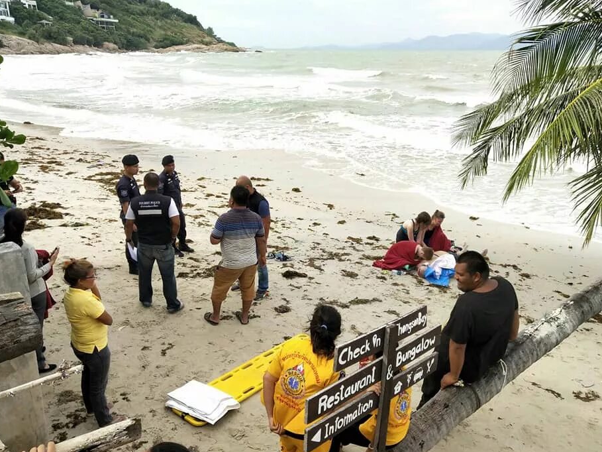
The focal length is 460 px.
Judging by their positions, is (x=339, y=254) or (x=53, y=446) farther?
(x=339, y=254)

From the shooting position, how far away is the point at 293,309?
6.53 meters

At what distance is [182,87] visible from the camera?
3841 centimetres

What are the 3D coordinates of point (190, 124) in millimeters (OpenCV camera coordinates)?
(-5457, -4985, 22940)

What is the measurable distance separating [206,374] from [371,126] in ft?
65.2

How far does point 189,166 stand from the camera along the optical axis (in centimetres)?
1543

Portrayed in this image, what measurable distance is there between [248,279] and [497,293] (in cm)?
311

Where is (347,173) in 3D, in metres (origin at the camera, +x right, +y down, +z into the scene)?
(1.55, -1.76, 15.51)

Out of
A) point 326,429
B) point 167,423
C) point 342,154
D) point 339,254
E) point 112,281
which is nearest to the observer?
point 326,429

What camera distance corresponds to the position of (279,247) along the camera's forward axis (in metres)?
8.90

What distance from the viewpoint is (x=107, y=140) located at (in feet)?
61.4

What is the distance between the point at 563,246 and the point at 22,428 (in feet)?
34.5

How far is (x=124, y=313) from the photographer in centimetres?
597

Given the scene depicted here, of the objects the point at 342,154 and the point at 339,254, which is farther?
the point at 342,154

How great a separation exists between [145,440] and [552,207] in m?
12.2

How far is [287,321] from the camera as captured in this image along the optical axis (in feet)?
20.4

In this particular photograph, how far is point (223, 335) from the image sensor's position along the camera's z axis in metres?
5.69

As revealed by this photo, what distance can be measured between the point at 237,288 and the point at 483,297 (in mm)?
4280

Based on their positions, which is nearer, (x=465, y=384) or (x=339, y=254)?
(x=465, y=384)

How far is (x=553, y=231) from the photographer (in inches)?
437

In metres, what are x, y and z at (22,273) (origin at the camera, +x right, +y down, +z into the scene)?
(-2.03, 0.34, 3.39)

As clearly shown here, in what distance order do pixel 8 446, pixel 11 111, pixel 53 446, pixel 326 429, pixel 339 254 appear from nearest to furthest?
pixel 53 446 → pixel 326 429 → pixel 8 446 → pixel 339 254 → pixel 11 111

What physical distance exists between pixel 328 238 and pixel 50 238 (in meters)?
5.17
